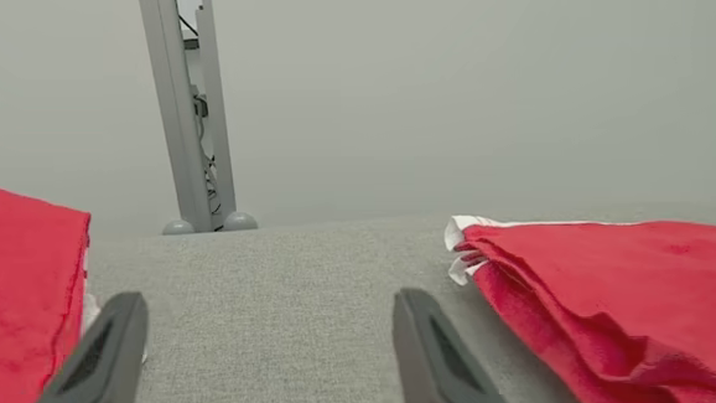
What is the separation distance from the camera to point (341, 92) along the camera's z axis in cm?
65.1

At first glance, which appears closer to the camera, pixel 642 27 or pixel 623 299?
pixel 623 299

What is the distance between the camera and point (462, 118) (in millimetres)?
681

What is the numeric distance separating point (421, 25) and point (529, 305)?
1.430 feet

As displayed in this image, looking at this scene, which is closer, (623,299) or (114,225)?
(623,299)

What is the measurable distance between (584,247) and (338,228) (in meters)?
0.155

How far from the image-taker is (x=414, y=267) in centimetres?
34.9

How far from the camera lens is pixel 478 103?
2.220 feet

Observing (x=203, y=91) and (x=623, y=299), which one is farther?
(x=203, y=91)

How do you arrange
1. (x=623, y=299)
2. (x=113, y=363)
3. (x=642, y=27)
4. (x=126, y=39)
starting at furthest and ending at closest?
(x=642, y=27) → (x=126, y=39) → (x=623, y=299) → (x=113, y=363)

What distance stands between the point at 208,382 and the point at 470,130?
496mm

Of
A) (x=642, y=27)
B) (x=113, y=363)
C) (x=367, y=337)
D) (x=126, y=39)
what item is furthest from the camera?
(x=642, y=27)

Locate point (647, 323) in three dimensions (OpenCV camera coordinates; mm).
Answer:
(94, 40, 217)

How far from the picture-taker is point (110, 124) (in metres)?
0.624

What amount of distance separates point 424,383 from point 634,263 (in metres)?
0.212

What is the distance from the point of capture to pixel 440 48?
644 mm

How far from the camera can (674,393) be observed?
206 mm

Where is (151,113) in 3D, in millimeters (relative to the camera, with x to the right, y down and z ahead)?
(-216, -92, 626)

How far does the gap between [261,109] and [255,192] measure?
0.326 feet

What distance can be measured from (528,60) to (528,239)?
0.415 meters

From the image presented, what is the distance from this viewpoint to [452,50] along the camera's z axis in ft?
2.119

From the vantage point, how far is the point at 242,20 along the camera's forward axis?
0.605m

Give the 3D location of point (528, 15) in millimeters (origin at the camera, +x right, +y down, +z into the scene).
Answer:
(166, -182, 639)
